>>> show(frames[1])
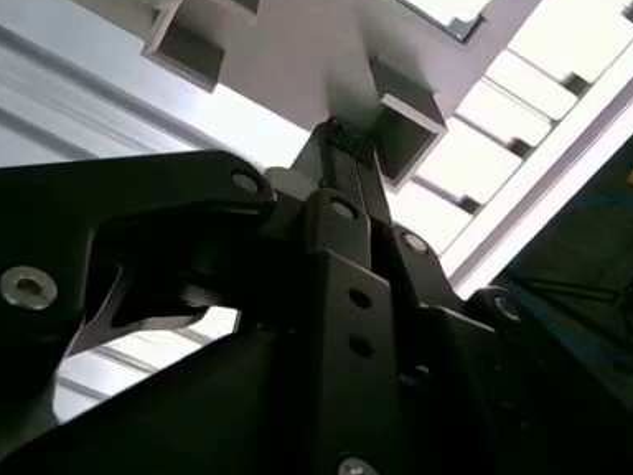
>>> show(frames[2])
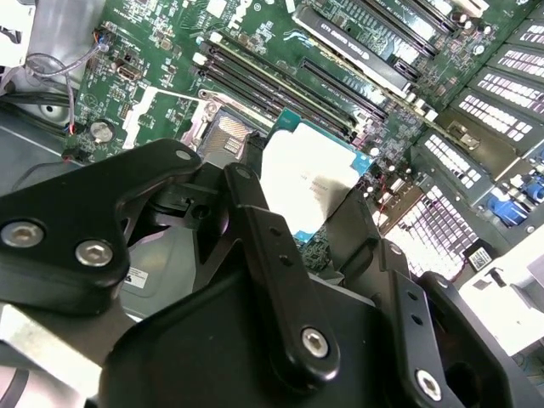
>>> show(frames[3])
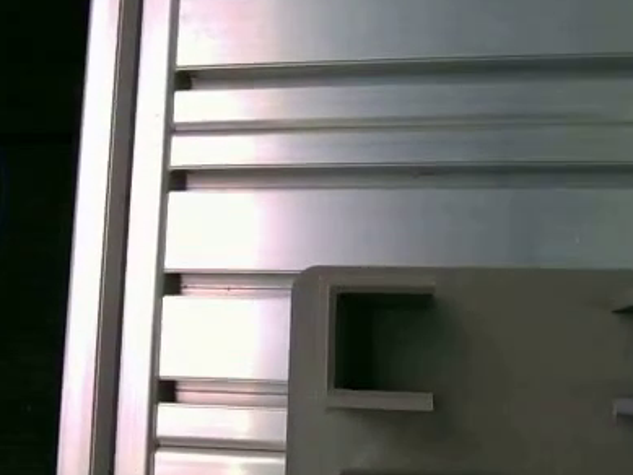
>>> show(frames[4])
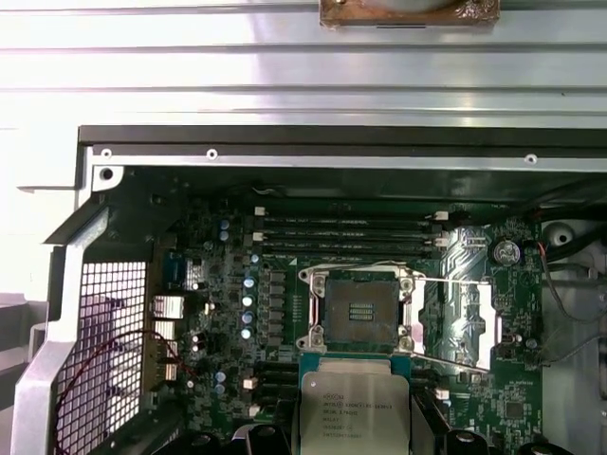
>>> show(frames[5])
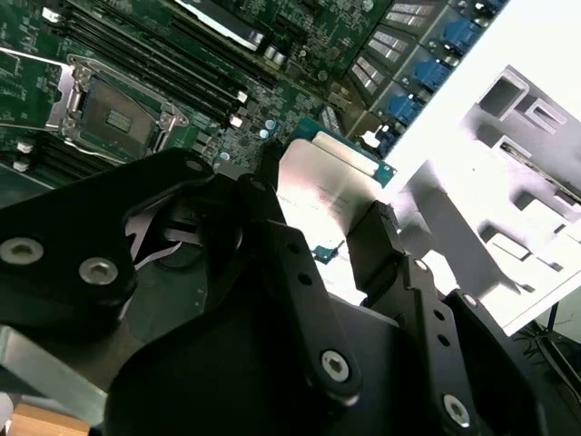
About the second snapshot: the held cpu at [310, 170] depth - 14 cm
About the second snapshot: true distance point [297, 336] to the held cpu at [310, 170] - 9 cm
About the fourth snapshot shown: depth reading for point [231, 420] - 30 cm
